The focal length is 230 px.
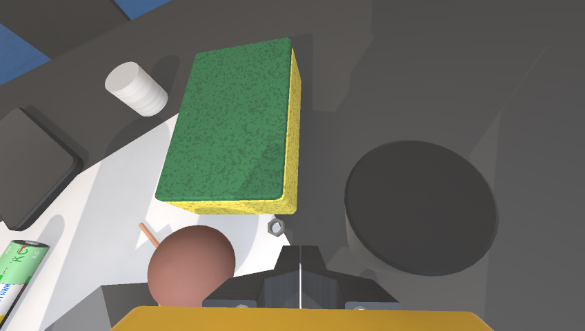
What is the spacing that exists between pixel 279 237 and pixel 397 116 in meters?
0.111

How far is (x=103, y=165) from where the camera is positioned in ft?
0.655

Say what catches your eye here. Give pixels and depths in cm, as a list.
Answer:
- ball (190, 266): 10.5 cm
- cylinder (419, 209): 5.9 cm
- sponge (236, 134): 13.0 cm
- nut (271, 225): 14.3 cm
- phone (31, 168): 20.7 cm

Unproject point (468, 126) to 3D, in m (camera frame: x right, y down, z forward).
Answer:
(0.109, -0.024, 0.144)

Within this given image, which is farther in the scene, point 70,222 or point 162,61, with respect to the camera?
point 162,61

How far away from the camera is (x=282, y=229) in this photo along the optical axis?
0.138 m

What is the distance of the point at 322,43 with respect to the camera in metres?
0.201

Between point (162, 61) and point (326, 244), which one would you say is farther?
point (162, 61)

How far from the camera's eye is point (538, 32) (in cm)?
15.9

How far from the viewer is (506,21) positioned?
0.169 meters

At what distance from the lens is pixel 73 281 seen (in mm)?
161

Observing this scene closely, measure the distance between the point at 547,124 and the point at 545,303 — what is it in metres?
0.097

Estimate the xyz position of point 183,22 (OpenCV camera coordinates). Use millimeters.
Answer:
(-124, -163, 264)

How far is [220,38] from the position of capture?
23.7 cm

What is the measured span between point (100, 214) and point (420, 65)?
0.267 metres

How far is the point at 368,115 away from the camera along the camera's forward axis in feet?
0.534

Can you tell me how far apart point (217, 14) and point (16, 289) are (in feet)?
0.951

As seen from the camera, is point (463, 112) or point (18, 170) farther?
point (18, 170)
